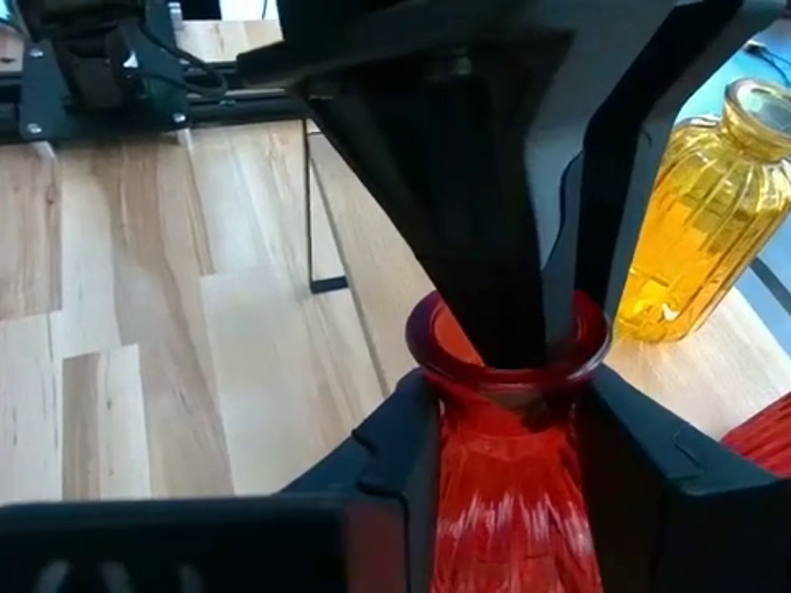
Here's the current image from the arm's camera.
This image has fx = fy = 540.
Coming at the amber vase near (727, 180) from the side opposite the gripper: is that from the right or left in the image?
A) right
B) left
A) right

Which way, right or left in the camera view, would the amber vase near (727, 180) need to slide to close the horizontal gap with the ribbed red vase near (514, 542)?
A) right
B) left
B) left

